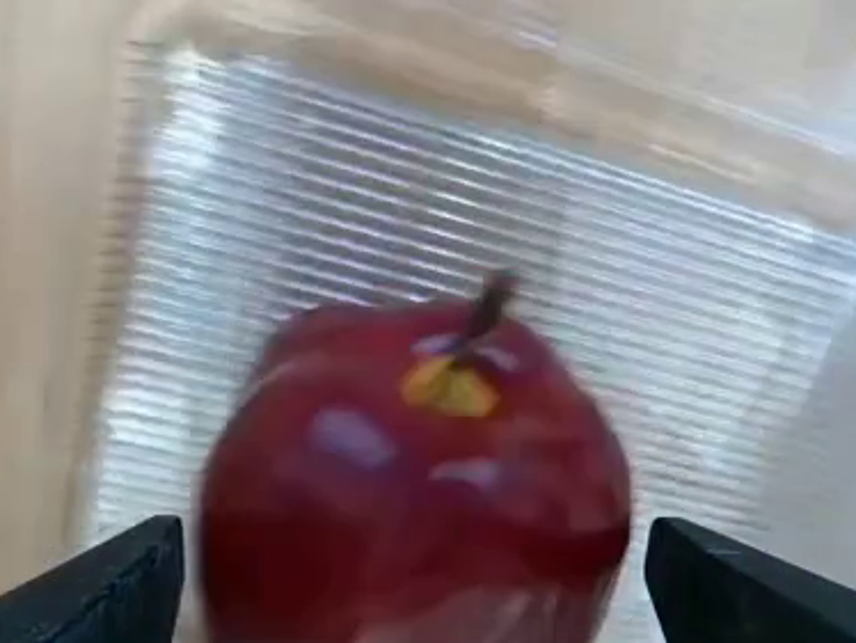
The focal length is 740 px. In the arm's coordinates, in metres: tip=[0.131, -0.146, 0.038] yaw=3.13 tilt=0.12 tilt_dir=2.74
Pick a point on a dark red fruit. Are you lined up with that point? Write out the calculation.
Dark red fruit: pixel (410, 545)
Spot straight below the gripper: (411, 544)
Error right in the picture ≈ -0.001 m
Error up in the picture ≈ 0.005 m
Picture right, in the arm's axes = (cos(yaw), sin(yaw)) = (cos(3.13), sin(3.13)) = (-1.000, 0.012)
Picture up, in the arm's axes = (-sin(yaw), cos(yaw)) = (-0.012, -1.000)
Move = error right × picture right + error up × picture up = -0.001 × (-1.000, 0.012) + 0.005 × (-0.012, -1.000) = (0.001, -0.005) m
Target = tip + move = (0.131, -0.146) + (0.001, -0.005) = (0.132, -0.151) m
Distance to move = √(0.001² + (-0.005)²) = 0.005 m
Lined up (within 0.02 m)? 0.005 < 0.02, so yes
